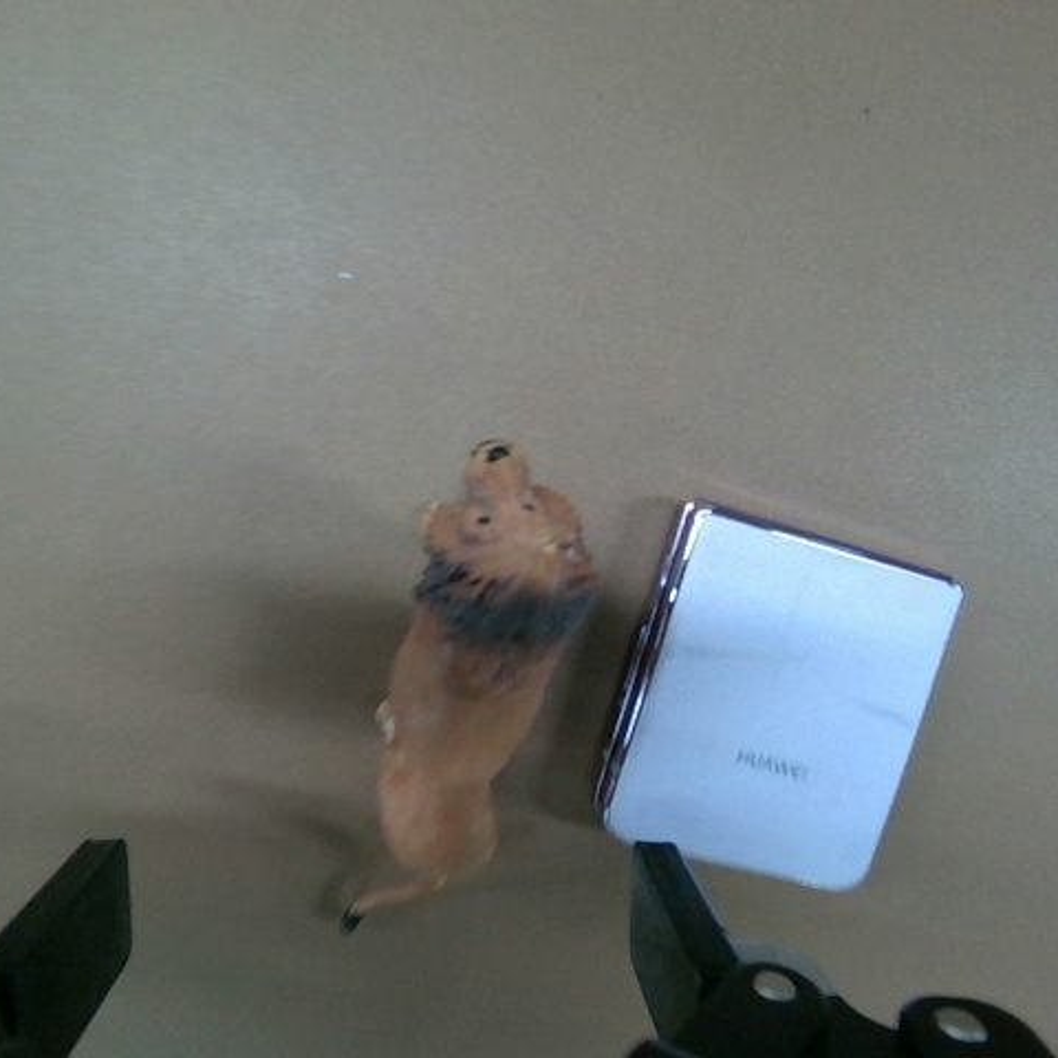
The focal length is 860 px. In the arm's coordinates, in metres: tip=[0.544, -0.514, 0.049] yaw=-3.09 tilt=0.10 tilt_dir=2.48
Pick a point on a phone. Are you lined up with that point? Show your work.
Phone: pixel (790, 644)
Spot straight below the gripper: (382, 817)
Error right in the image ≈ 0.100 m
Error up in the image ≈ 0.027 m
Image right, in the arm's axes = (cos(yaw), sin(yaw)) = (cos(-3.09), sin(-3.09)) = (-0.999, -0.052)
Image up, in the arm's axes = (-sin(yaw), cos(yaw)) = (0.052, -0.999)
Move = error right × image right + error up × image up = 0.100 × (-0.999, -0.052) + 0.027 × (0.052, -0.999) = (-0.098, -0.032) m
New position = tip + move = (0.544, -0.514) + (-0.098, -0.032) = (0.446, -0.546) m
Distance to move = √((-0.098)² + (-0.032)²) = 0.103 m
Lined up (within 0.02 m)? 0.103 ≥ 0.02, so no
